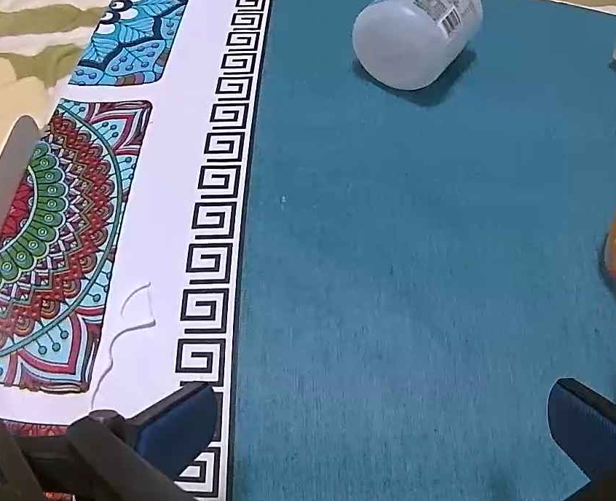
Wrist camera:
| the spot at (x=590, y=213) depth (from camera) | 28.2 centimeters |
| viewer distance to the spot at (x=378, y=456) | 21.3 centimeters |
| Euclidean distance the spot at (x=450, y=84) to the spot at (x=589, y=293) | 16.3 centimeters |
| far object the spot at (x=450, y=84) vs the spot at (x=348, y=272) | The spot at (x=450, y=84) |
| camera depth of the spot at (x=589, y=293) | 25.4 centimeters |
